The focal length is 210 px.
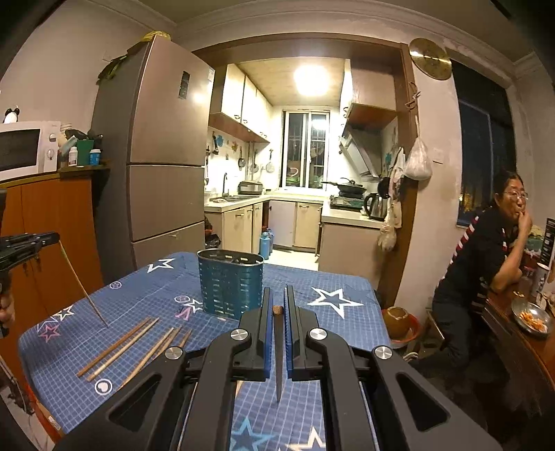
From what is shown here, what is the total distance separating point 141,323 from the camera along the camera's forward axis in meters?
0.378

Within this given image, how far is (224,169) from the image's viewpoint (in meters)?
2.737

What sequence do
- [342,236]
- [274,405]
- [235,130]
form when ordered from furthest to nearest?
[235,130]
[342,236]
[274,405]

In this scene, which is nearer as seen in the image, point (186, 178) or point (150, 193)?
point (150, 193)

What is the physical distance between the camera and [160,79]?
0.710 metres

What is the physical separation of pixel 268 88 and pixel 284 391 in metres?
3.145

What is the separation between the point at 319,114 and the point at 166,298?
356.3cm

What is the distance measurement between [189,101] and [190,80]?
0.138 metres

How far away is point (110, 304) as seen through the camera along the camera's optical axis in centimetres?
41.6

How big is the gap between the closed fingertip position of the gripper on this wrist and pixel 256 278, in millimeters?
306

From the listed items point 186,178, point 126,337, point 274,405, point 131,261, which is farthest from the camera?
point 186,178

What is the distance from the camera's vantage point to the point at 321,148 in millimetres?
3287

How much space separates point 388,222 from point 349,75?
125.3 centimetres

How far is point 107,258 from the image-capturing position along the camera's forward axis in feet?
3.008

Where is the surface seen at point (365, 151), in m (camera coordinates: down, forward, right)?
(-0.838, 1.856, 0.876)

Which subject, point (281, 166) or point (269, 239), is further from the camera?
point (281, 166)

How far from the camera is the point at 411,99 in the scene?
0.931 meters

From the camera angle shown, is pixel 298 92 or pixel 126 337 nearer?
pixel 126 337

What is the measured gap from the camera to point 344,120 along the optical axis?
1.776 meters

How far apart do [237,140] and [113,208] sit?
8.234ft

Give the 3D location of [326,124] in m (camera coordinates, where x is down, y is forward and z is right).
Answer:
(-1.858, 3.137, 0.835)

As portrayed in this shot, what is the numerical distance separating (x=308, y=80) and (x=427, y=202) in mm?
2063

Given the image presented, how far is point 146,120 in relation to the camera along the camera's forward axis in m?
0.730

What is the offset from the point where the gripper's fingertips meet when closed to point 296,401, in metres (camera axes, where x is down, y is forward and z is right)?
(0.208, 0.117, 0.028)

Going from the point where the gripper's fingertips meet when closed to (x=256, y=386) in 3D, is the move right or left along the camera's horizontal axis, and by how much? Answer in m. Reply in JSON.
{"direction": "left", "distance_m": 0.033}

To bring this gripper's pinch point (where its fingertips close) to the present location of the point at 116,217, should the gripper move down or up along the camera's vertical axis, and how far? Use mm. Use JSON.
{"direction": "up", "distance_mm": 127}

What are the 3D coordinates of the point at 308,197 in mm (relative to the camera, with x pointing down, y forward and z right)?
(-553, 3030, 465)
